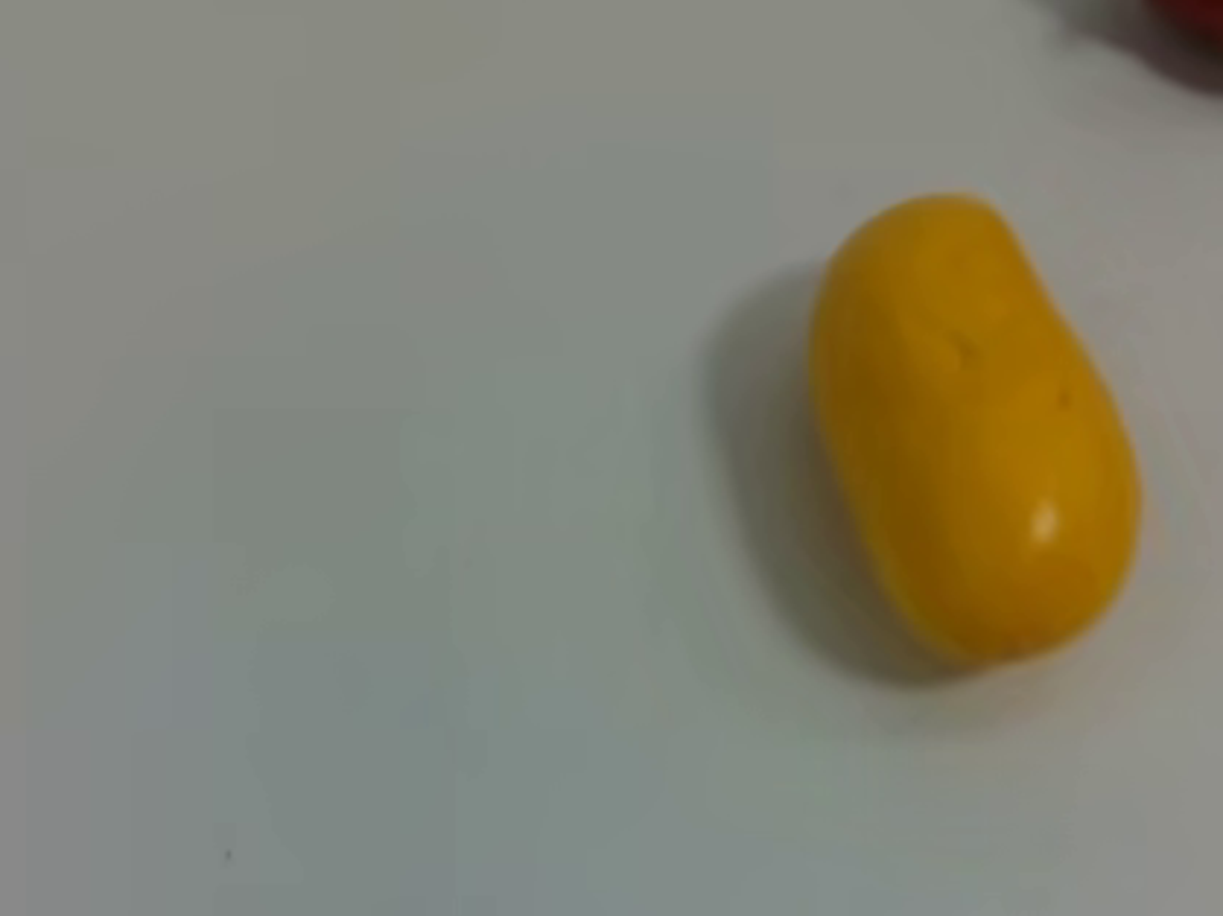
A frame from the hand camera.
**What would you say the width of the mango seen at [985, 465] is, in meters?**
Looks like 0.057 m.

